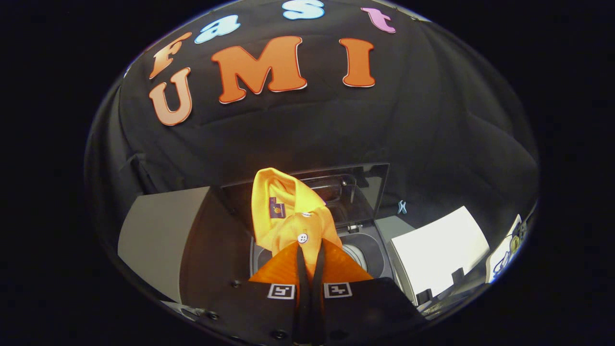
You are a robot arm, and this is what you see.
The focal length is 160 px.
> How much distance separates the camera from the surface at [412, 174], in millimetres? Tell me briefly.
The distance from the camera to the surface at [412, 174] is 925 millimetres.
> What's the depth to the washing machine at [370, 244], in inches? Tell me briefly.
Relative to the camera, the washing machine at [370, 244] sits at a depth of 14.6 inches.
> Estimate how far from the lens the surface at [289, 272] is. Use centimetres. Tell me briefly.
The surface at [289, 272] lies at roughly 7.9 centimetres from the camera.
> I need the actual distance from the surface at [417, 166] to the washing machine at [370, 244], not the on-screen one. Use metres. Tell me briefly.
From the surface at [417, 166] to the washing machine at [370, 244] it is 0.825 metres.
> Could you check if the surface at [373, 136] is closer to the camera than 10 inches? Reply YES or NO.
NO
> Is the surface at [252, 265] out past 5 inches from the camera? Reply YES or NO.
YES
